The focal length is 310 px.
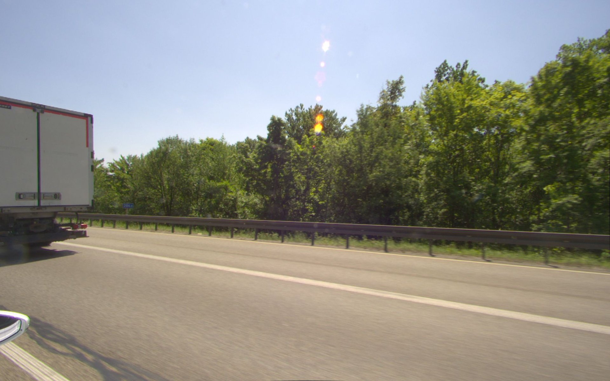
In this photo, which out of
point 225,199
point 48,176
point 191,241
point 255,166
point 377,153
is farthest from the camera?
point 225,199

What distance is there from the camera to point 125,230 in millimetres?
16002

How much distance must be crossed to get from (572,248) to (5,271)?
12.4m

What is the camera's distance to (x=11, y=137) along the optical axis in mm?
7420

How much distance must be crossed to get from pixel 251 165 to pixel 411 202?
10485 millimetres

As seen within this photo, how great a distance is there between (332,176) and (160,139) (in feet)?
48.6

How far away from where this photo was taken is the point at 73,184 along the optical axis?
8517mm

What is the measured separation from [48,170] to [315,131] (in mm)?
16212

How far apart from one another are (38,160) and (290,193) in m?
15.4

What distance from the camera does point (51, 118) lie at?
8.11 meters

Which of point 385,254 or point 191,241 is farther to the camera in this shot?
point 191,241

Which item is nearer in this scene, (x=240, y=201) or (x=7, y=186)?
(x=7, y=186)

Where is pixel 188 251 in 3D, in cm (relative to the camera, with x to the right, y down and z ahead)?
(-343, 157, 915)

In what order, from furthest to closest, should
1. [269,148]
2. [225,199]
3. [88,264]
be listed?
[225,199], [269,148], [88,264]

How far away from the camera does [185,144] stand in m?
25.6

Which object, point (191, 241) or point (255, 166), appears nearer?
point (191, 241)

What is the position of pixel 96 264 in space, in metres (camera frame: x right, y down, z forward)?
(-4.92, 1.54, 7.35)

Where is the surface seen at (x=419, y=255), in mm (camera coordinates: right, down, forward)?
(3292, 1646, 8998)

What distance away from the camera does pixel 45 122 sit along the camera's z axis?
315 inches

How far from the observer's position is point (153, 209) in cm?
2833

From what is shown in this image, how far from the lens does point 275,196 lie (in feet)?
69.8

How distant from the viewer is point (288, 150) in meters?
20.7

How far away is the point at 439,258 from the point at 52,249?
11.5 metres
